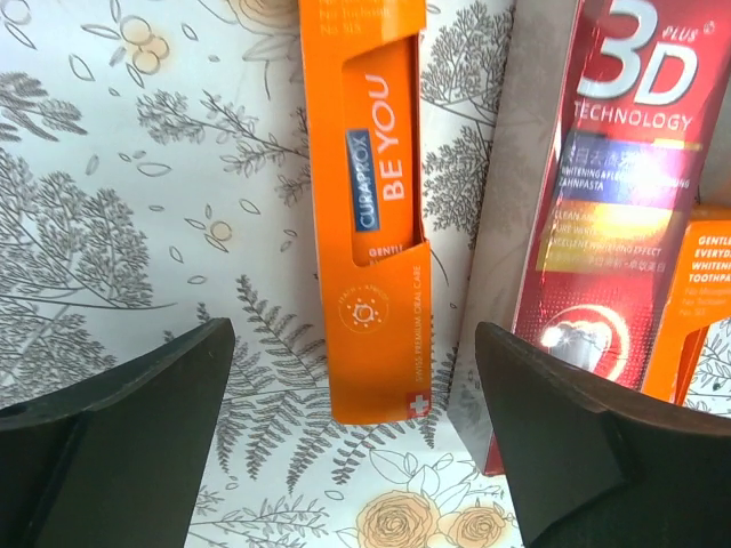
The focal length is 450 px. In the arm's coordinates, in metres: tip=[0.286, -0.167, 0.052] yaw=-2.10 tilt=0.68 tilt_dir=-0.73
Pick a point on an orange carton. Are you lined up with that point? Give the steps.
Orange carton: at (368, 228)
Going straight down, the gripper lands at: (352, 332)
Error right in the image ≈ 0.005 m
Error up in the image ≈ 0.034 m
Image right, in the arm's axes = (cos(yaw), sin(yaw)) = (cos(-2.10), sin(-2.10)) = (-0.505, -0.863)
Image up, in the arm's axes = (-sin(yaw), cos(yaw)) = (0.863, -0.505)
Move = error right × image right + error up × image up = 0.005 × (-0.505, -0.863) + 0.034 × (0.863, -0.505) = (0.027, -0.021) m
New position = tip + move = (0.286, -0.167) + (0.027, -0.021) = (0.313, -0.188) m
Distance to move = √(0.027² + (-0.021)²) = 0.034 m
Lined up (within 0.02 m)? 0.034 ≥ 0.02, so no
